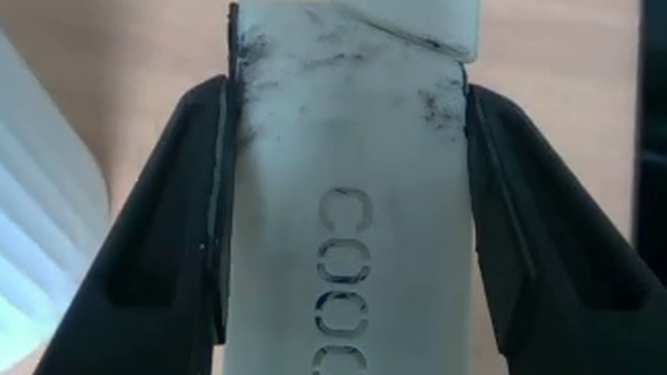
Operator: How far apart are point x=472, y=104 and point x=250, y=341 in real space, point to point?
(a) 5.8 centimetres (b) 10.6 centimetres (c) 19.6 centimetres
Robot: a
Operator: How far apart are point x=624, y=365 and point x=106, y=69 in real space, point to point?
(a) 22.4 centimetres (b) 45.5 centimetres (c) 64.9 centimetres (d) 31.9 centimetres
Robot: b
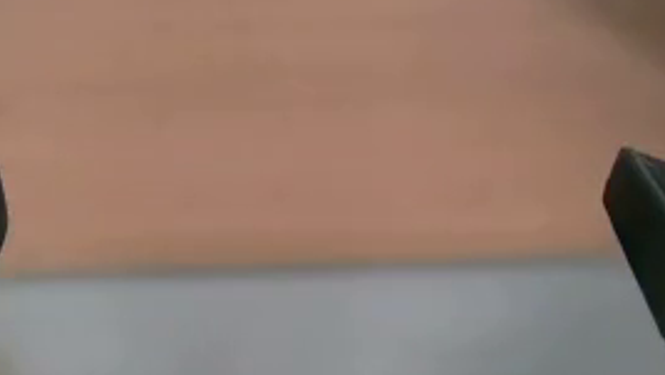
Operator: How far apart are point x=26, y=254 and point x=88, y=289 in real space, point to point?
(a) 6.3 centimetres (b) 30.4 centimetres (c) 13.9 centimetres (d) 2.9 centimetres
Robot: d
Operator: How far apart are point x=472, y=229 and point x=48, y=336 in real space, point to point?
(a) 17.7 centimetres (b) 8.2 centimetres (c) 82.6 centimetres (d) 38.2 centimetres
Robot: a
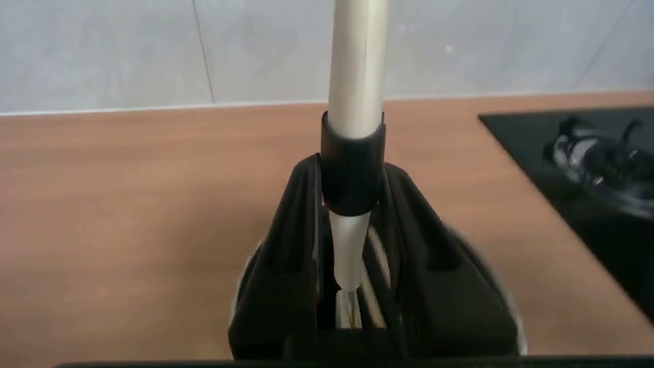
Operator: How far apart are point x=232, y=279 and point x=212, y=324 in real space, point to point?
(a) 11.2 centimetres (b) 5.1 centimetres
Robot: b
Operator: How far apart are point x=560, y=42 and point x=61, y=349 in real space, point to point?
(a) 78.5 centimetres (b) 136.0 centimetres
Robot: a
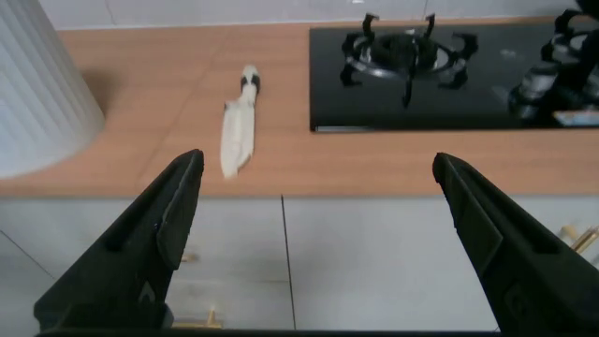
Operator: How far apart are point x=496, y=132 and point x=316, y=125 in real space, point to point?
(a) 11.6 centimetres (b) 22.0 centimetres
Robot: b
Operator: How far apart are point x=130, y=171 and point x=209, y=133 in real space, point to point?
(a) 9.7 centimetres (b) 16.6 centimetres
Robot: a
